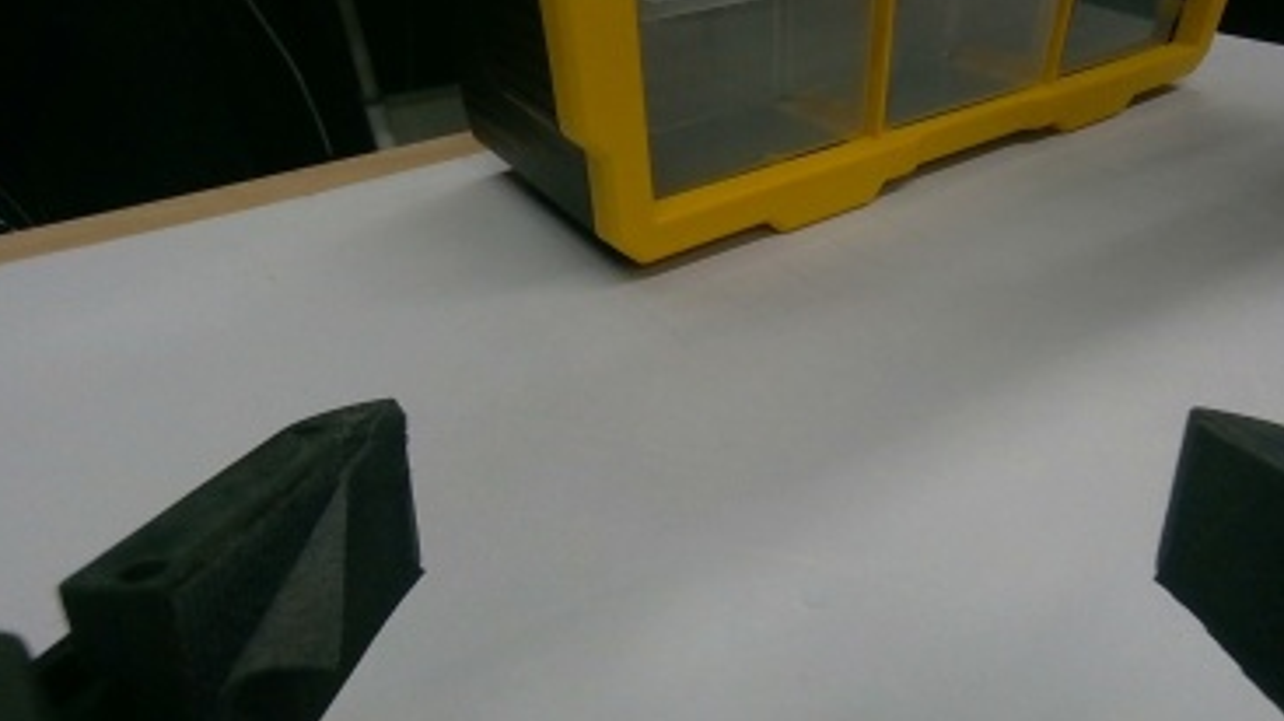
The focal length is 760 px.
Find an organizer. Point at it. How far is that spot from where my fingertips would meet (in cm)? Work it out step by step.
Where the fingertips would meet: pixel (779, 435), depth ≈ 11.2 cm
Organizer: pixel (708, 103), depth ≈ 28.0 cm
Forward = object depth − fingertip depth = 28.0 − 11.2 = 16.8 cm
Right of the fingertips ≈ -1.0 cm
Down from the fingertips ≈ -11.3 cm
Distance = √(forward² + right² + down²) = √(16.8² + (-1.0)² + (-11.3)²) = 20.3 cm
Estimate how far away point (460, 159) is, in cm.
40.6
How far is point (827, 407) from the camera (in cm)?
23.0
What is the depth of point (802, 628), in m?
0.169
